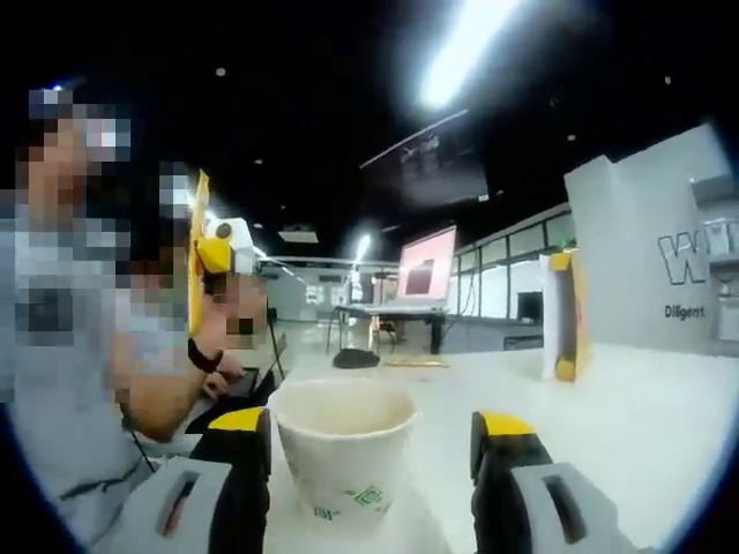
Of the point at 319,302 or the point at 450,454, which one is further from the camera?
the point at 319,302

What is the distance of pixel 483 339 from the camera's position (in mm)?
2146

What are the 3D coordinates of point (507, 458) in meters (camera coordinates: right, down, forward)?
(0.045, 0.053, 0.059)

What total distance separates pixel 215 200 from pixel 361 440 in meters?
4.414

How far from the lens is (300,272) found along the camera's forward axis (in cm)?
526.1

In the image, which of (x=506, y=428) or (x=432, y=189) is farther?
(x=432, y=189)

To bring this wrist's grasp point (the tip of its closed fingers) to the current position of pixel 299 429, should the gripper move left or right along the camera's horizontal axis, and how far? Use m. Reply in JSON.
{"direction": "left", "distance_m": 0.037}

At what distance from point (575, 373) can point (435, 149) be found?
2.467 feet

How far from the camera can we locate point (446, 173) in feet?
2.163

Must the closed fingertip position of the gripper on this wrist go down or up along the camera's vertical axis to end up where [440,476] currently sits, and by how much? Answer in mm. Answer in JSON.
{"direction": "down", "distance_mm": 79}

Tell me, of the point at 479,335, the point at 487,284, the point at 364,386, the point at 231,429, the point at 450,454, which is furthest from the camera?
the point at 487,284

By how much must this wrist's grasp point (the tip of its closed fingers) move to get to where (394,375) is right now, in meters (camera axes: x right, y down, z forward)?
(0.029, 0.083, 0.306)

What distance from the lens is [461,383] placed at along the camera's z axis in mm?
380

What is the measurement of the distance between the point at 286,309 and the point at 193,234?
519.3 centimetres

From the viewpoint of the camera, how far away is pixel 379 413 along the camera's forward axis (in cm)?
11.6

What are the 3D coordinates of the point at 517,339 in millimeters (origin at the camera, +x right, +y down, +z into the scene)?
(1350, 368, 1959)

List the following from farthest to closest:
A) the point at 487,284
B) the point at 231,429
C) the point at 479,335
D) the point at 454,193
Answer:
the point at 487,284 > the point at 479,335 > the point at 454,193 > the point at 231,429

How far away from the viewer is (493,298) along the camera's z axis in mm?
4561

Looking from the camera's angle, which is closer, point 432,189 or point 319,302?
point 432,189

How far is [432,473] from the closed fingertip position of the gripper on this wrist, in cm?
8.9

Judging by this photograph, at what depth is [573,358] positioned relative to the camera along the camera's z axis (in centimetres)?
32.3

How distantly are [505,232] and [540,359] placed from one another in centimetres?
459.8

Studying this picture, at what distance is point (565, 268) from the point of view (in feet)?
1.125

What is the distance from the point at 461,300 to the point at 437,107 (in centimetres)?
439.9

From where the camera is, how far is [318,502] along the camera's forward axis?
8.2 cm

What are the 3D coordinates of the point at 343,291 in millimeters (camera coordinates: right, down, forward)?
(-614, -188, 5237)

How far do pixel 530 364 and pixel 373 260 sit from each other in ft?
16.722
